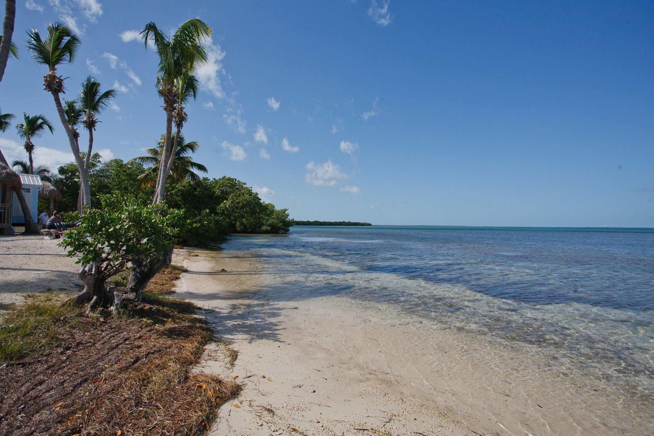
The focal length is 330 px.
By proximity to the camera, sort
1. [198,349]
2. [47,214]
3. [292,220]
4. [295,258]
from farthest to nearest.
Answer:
1. [292,220]
2. [47,214]
3. [295,258]
4. [198,349]

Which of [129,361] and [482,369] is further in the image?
[482,369]

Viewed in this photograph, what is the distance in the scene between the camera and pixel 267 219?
59.4 m

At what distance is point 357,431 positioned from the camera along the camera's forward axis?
315 cm

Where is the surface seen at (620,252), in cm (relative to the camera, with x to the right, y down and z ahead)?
(2772, 326, 3072)

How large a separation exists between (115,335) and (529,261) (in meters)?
23.2

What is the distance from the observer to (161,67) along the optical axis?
39.3 feet

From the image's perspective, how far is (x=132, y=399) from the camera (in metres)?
3.21

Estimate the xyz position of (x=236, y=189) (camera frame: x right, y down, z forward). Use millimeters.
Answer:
(-9169, -2874, 33062)

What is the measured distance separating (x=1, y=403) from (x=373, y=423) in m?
3.45

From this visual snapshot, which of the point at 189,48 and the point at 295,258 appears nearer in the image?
the point at 189,48

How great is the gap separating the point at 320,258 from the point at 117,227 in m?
15.9

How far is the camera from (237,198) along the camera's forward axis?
3081cm

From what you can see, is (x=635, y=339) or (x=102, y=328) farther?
(x=635, y=339)

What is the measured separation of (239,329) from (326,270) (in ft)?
29.7

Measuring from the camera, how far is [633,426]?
3693 millimetres

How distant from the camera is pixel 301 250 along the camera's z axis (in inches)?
1023

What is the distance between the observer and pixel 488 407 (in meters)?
3.91

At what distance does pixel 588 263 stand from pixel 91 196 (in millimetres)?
41743

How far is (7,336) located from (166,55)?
10.2m

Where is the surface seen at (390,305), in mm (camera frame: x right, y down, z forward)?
(1671, 2312, 8570)

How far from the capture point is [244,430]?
3.04 m

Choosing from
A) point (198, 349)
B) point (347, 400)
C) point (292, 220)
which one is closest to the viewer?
point (347, 400)
